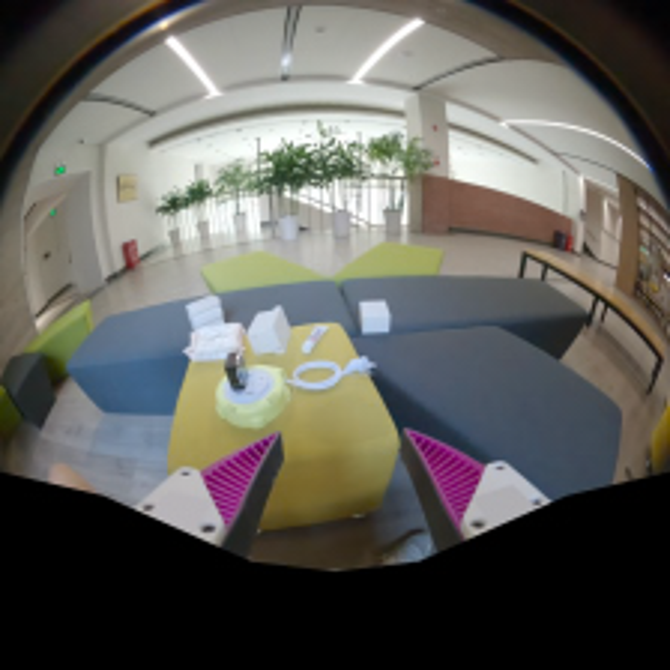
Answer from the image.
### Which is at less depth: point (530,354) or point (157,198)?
Point (530,354) is the nearer one.

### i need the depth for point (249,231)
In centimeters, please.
513 cm, roughly.

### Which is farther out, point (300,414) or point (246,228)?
That's point (246,228).

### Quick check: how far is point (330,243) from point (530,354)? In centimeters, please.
Approximately 336 cm.

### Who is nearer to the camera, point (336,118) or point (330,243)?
Point (330,243) is closer to the camera.

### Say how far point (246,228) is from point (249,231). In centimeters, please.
About 10 cm.

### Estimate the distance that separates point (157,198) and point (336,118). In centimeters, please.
That's roughly 460 cm.

